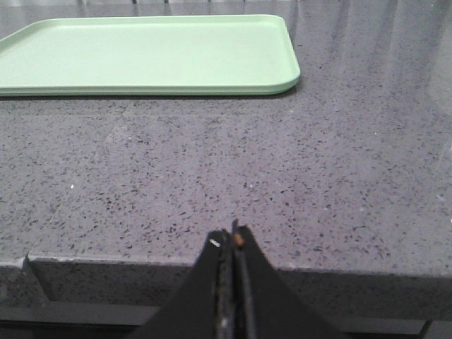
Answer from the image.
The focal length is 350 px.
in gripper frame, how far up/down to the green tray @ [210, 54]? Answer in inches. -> up by 1.7
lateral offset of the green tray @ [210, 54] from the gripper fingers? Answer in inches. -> left by 0.8
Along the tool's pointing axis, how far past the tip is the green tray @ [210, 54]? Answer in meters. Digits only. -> 0.339
